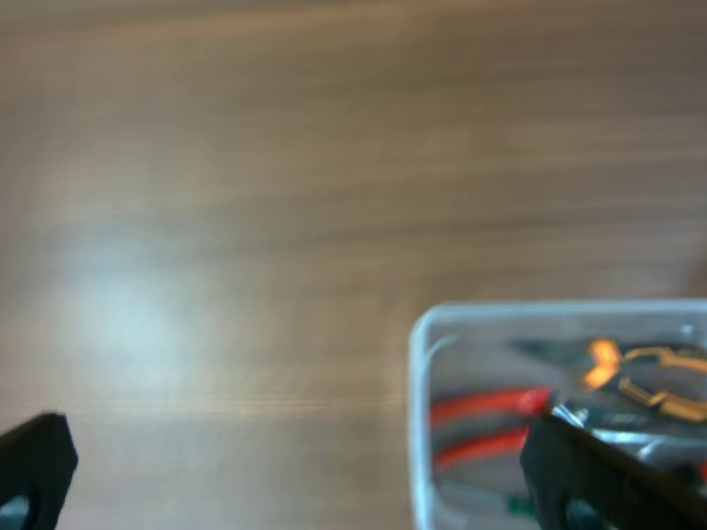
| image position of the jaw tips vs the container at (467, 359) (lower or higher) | lower |
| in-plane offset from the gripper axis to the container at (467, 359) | right by 13.6 centimeters and down by 17.0 centimeters |
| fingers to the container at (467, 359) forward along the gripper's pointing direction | 24.9 centimeters |
